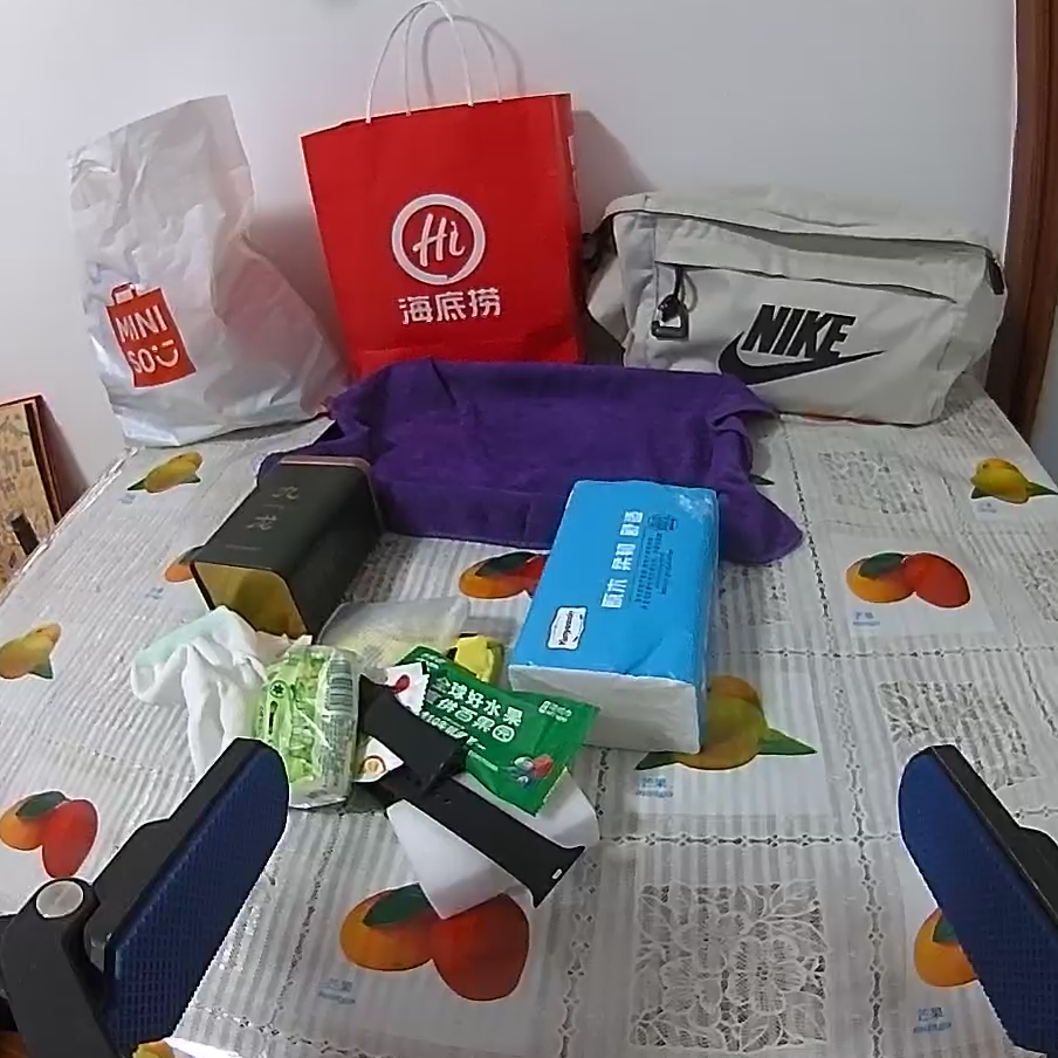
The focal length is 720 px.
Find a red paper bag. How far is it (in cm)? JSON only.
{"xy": [446, 211], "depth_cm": 57.7}
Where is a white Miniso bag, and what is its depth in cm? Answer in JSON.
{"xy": [205, 343], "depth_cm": 56.3}
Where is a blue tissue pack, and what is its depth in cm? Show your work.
Location: (615, 633)
Edges: (531, 604), (708, 621)
Apparent size = sqrt((708 - 531)^2 + (621 - 604)^2) = 178 px
Actual size: about 8.8 cm
Depth = focal length * actual size / apparent size = 720 * 8.8 / 178 = 35.6 cm
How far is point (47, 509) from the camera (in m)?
0.830
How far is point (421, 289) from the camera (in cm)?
62.4
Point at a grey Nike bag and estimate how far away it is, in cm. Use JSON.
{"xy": [836, 311], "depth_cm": 56.0}
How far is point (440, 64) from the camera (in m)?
0.595
